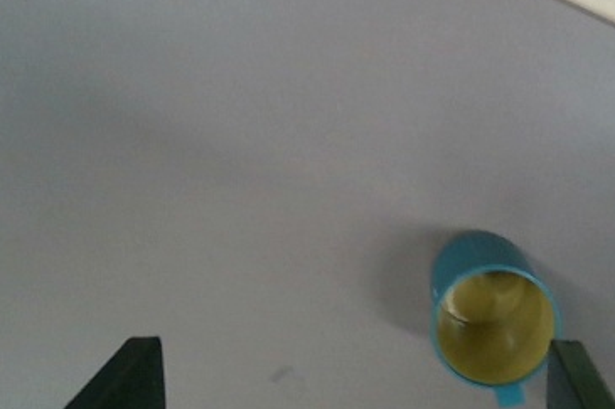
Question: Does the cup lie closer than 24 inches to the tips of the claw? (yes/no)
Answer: yes

